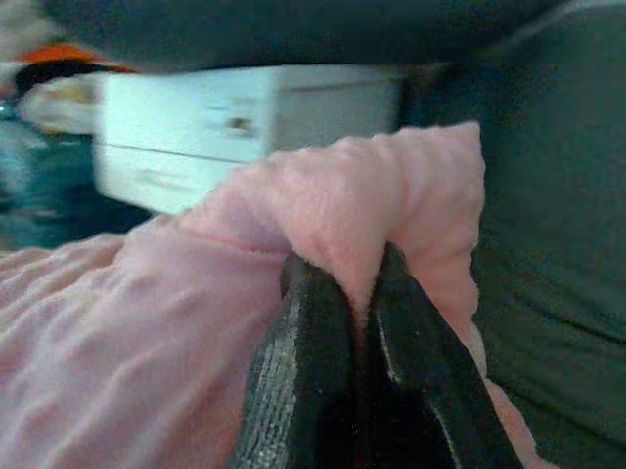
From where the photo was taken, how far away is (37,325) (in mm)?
112

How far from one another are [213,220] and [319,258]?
4.7 centimetres

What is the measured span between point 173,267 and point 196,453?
0.153ft

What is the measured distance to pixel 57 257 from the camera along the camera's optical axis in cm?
15.9

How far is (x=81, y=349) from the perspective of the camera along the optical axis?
0.091 meters

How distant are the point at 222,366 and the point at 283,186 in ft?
0.143

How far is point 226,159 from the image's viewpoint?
491 millimetres

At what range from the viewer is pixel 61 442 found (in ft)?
0.250

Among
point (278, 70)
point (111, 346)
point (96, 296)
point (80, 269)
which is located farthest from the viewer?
point (278, 70)

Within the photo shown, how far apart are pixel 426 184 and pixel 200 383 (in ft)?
0.270

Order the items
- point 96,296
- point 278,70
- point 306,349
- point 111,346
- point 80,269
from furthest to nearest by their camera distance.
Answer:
1. point 278,70
2. point 80,269
3. point 96,296
4. point 111,346
5. point 306,349

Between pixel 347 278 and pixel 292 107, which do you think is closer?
pixel 347 278

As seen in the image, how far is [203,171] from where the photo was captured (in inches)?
20.45

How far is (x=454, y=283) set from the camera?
12.3cm

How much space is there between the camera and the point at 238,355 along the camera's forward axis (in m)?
0.089

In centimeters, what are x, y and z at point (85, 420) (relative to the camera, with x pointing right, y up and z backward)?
(-4.4, -3.6, -7.7)

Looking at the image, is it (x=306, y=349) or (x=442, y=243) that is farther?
(x=442, y=243)

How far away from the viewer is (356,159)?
0.341 ft

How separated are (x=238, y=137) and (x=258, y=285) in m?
0.403

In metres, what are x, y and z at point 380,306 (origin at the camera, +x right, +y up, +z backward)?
(0.012, -0.012, -0.067)

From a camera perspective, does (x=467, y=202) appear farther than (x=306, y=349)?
Yes

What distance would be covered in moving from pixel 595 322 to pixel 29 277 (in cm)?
66.7

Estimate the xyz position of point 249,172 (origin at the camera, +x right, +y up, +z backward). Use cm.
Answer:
(-1.8, 1.7, -11.2)
